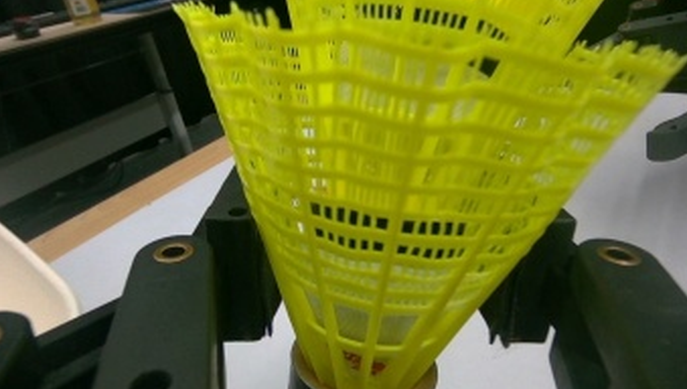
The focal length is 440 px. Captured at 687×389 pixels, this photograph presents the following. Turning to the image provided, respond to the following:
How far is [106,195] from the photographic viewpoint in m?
1.868

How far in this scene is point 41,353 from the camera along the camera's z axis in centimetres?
6.4

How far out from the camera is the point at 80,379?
0.210ft

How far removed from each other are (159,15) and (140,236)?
103.9cm

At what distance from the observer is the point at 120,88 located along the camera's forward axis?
1747mm

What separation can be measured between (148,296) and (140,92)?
1976 millimetres

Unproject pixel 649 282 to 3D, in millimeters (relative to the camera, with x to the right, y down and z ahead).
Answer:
(49, 14, 70)

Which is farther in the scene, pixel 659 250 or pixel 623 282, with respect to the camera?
pixel 659 250

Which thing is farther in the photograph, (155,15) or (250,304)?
(155,15)

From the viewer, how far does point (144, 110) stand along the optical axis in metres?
1.784

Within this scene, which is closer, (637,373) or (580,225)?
(637,373)

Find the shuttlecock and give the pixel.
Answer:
[418, 159]

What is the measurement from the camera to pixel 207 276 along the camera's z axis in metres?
0.071

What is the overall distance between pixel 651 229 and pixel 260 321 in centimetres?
31.1

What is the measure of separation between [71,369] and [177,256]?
0.91 inches

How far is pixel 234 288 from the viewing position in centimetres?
8.6

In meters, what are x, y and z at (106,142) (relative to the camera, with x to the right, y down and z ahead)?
(-0.923, -0.201, 1.700)

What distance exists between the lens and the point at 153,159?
6.966 feet
